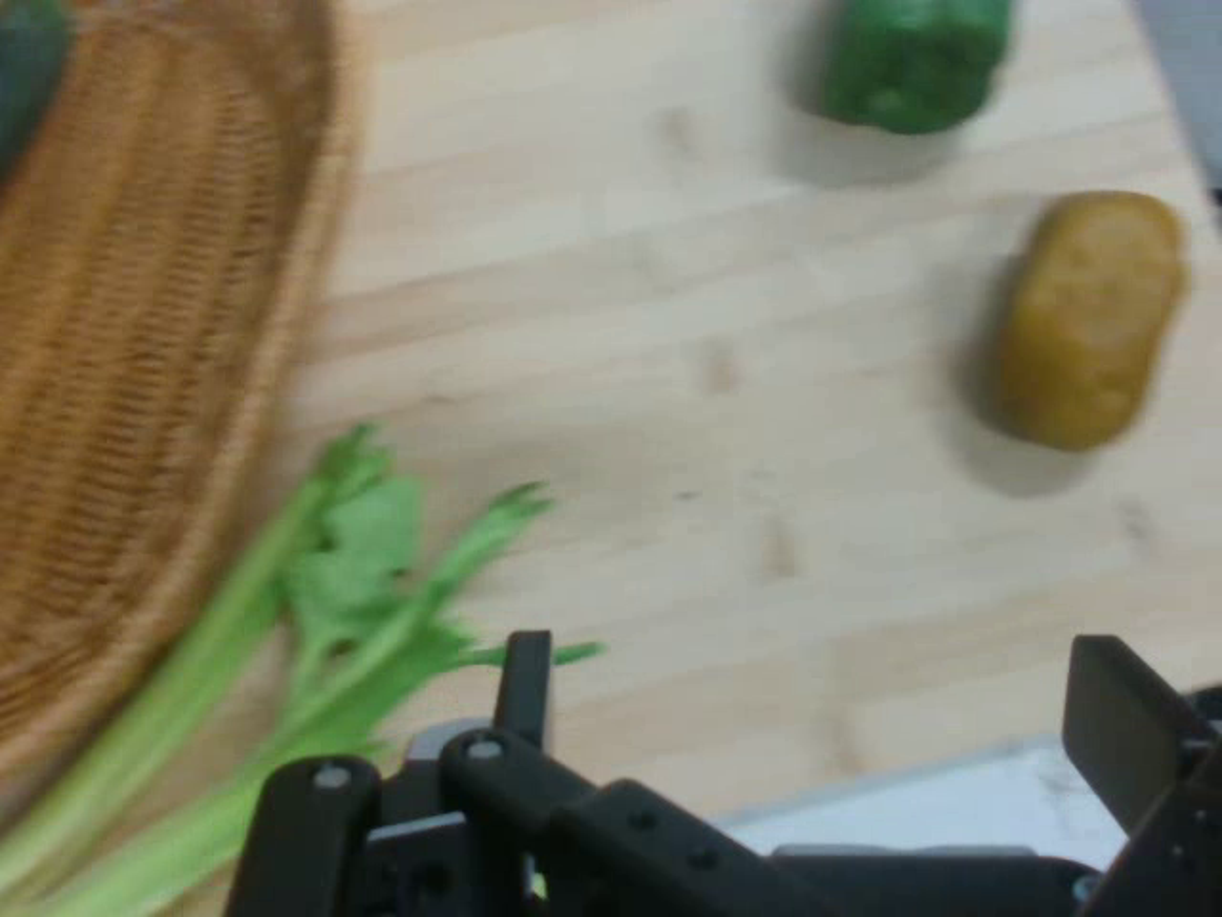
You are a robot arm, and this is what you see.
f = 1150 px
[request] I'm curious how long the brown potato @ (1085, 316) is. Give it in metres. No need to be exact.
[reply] 0.09
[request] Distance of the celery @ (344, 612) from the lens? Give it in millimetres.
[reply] 392
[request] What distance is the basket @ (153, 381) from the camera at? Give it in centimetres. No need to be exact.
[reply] 42
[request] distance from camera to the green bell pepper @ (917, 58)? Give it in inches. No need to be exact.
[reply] 16
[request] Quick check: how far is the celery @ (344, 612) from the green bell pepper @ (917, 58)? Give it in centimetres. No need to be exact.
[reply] 27
